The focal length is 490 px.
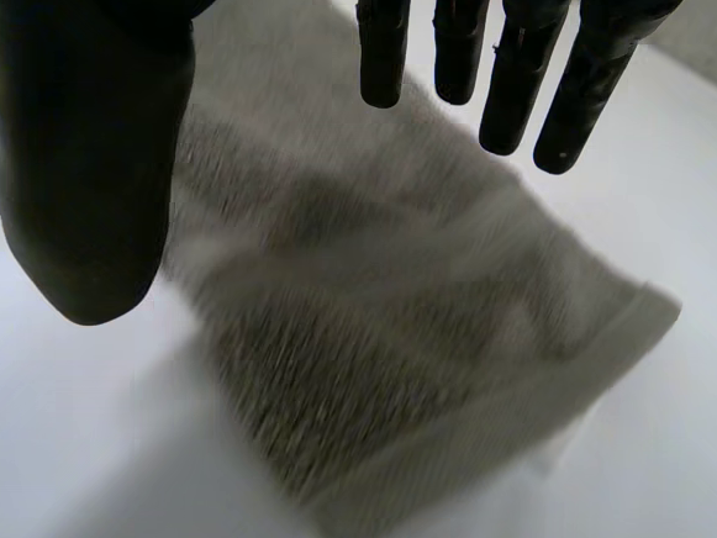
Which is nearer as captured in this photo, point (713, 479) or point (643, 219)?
point (713, 479)

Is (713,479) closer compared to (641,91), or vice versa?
(713,479)

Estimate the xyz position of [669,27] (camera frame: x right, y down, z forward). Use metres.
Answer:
(0.371, -0.288, 0.561)

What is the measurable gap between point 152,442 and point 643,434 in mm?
205

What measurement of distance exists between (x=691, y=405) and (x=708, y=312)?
0.236 ft

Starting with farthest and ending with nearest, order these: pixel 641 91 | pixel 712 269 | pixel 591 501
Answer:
pixel 641 91 → pixel 712 269 → pixel 591 501

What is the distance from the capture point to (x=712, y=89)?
550 millimetres

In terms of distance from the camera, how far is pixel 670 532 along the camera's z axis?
191 mm

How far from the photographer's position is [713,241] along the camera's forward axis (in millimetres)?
317

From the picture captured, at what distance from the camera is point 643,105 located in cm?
44.9

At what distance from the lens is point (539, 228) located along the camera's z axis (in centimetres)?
26.8

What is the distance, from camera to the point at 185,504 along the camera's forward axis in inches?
6.90

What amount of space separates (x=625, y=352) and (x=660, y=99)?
369 millimetres

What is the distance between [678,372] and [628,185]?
0.487 ft

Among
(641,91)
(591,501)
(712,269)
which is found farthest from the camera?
(641,91)

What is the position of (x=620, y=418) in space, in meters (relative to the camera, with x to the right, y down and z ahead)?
(0.116, 0.066, 0.213)

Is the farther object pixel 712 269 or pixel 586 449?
pixel 712 269

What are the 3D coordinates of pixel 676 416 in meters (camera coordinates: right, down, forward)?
(0.147, 0.068, 0.221)

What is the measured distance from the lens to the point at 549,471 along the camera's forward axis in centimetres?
19.5

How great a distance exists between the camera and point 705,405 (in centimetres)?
22.9

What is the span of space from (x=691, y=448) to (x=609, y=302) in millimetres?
74

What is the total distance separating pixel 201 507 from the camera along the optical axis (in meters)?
0.175

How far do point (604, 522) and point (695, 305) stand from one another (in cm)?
14.7
